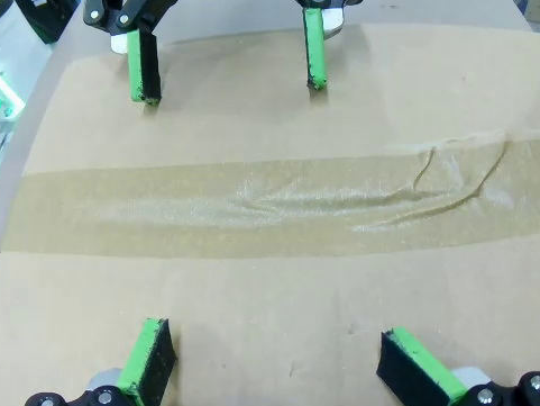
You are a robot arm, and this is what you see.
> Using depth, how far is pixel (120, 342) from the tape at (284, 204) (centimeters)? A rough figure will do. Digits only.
9
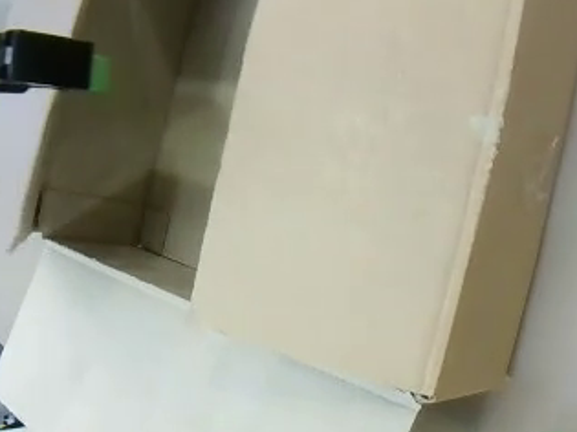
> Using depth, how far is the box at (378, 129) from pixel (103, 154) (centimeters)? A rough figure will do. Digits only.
30
